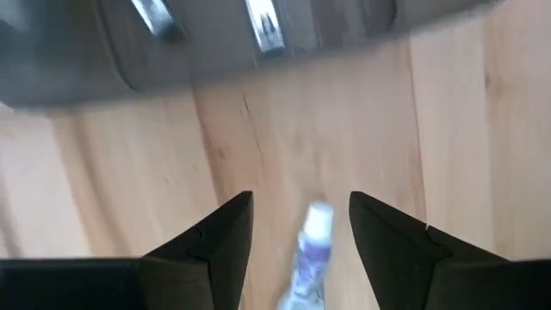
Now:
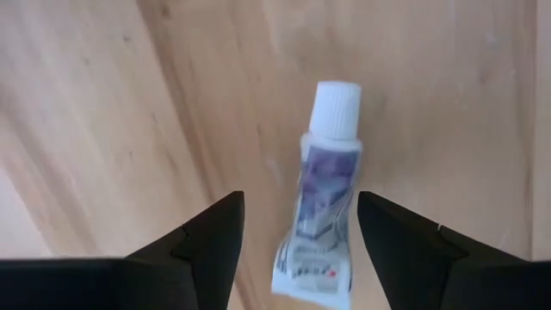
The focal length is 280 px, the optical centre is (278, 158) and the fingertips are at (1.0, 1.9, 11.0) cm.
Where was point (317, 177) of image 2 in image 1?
[308, 260]
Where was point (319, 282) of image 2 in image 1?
out of view
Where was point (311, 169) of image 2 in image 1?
[305, 254]
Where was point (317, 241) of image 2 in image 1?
[306, 299]
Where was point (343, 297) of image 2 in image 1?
out of view
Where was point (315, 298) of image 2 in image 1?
out of view
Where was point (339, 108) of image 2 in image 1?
[322, 222]
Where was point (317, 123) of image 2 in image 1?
[309, 228]
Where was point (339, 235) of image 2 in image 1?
[319, 295]
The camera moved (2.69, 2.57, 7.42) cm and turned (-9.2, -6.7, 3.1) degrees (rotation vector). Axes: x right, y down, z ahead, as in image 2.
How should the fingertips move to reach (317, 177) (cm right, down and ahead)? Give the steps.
Match in image 1: (308, 260)
Lens distortion: small
With the camera's turn undone = (308, 260) rotated by (9.2, 6.7, -3.1) degrees = (344, 210)
Disparity in y = 210 - 177 = 33 px
Pixels from centre = 210 - 158 = 52 px
Depth = (focal length * move down - pixels from centre * move ahead) / disparity = (280 * 2.57 - 52 * 7.42) / 33 = (719.6 - 385.84) / 33 = 333.76 / 33 = 10.1 cm
Right of the camera = (x - centre x) * depth / focal length = (317 - 278) * 10.1 / 280 = 1.4 cm
Down from the camera = (y - centre y) * depth / focal length = (177 - 158) * 10.1 / 280 = 0.7 cm
Offset = (right, down, depth) - fingertips = (1.4, 0.7, 10.1) - (1.0, 1.9, 11.0) = (0.4, -1.2, -0.9) cm
Between the fingers? maybe
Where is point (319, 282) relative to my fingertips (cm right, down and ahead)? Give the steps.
Match in image 1: out of view, so can't triangulate
Depth ≈ 11.9 cm
Right of the camera = (x - centre x) * depth / focal length = (319 - 278) * 11.9 / 280 = 1.7 cm
Down from the camera = (y - centre y) * depth / focal length = (282 - 158) * 11.9 / 280 = 5.3 cm
Offset = (right, down, depth) - fingertips = (1.7, 5.3, 11.9) - (1.0, 1.9, 11.0) = (0.7, 3.4, 0.9) cm
Between the fingers? no
